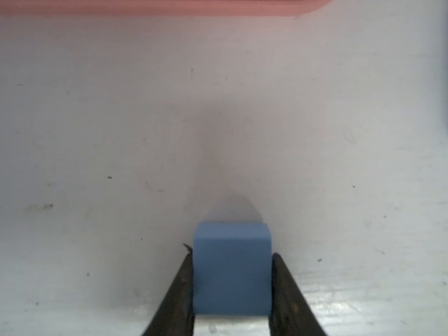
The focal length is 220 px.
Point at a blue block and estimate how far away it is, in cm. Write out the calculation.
Pixel: (231, 255)
Opposite edges: (193, 268), (271, 268)
Apparent size = 271 - 193 = 78 px
Actual size ~ 2.9 cm
Depth = focal length * actual size / apparent size = 220 * 2.9 / 78 = 8.2 cm
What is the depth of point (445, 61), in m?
0.100
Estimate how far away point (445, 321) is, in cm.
9.8
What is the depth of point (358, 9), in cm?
10.0
